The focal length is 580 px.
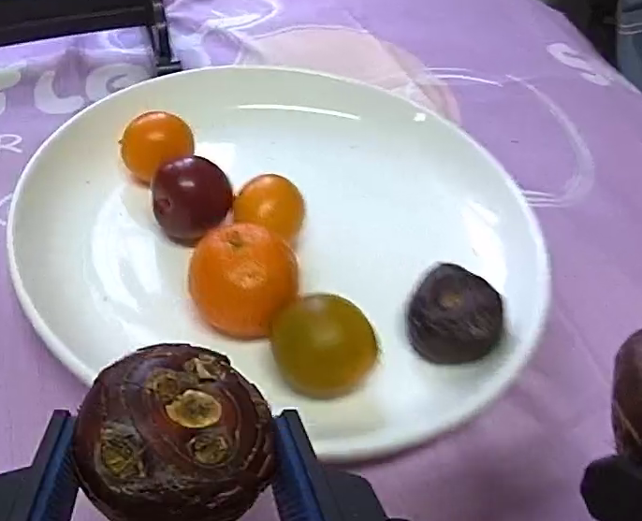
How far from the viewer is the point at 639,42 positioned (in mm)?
921

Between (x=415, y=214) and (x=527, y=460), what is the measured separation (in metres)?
0.142

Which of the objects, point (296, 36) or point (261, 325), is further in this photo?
point (296, 36)

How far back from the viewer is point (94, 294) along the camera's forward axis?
0.772 feet

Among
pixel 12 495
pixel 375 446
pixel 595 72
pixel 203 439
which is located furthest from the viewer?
pixel 595 72

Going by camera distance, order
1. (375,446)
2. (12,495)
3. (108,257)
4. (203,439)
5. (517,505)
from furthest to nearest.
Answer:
(108,257) > (517,505) > (375,446) > (203,439) > (12,495)

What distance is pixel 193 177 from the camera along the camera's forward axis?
25.1 centimetres

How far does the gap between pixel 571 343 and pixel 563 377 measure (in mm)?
22

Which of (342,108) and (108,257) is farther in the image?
(342,108)

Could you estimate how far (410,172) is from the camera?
33.0 centimetres

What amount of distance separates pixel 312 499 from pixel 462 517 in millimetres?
141

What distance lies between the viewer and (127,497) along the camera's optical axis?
0.093 m

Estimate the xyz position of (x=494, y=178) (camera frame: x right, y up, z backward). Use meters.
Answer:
(0.098, 0.045, -0.307)

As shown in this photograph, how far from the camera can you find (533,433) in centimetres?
23.6

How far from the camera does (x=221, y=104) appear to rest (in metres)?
0.334

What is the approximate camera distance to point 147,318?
0.235 metres

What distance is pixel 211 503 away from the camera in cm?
9.7

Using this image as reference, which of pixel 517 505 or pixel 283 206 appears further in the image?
pixel 283 206

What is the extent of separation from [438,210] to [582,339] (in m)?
0.105

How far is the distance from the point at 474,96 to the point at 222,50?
0.628 feet

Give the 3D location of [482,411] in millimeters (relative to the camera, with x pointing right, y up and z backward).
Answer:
(73, -64, -240)

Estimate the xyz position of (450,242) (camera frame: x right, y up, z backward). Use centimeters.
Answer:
(6.9, 1.0, -29.9)

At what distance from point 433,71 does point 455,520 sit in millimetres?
325
